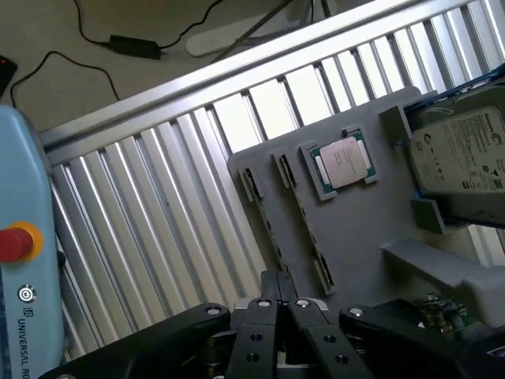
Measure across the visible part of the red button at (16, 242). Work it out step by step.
Physical span ≈ 2.8 cm
Edge pixels: (16, 228), (16, 261)
Span in the image = 261 - 228 = 33 px
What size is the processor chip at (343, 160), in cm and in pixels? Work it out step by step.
Physical span ≈ 4.3 cm
Edge pixels: (336, 141), (352, 183)
Span in the image = sqrt((352 - 336)^2 + (183 - 141)^2) = 45 px
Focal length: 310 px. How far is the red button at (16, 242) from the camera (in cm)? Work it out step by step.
Distance from the camera = focal length * physical span / span in the image = 310 * 2.8 / 33 = 26.3 cm
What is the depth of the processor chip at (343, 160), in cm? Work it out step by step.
Distance from the camera = focal length * physical span / span in the image = 310 * 4.3 / 45 = 29.6 cm
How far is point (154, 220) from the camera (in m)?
0.326
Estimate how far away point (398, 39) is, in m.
0.317
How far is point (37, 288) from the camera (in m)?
0.284
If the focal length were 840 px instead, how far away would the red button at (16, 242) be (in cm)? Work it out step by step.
Distance from the camera = focal length * physical span / span in the image = 840 * 2.8 / 33 = 71.3 cm
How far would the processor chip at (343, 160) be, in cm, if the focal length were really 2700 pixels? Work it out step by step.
Distance from the camera = focal length * physical span / span in the image = 2700 * 4.3 / 45 = 258.0 cm
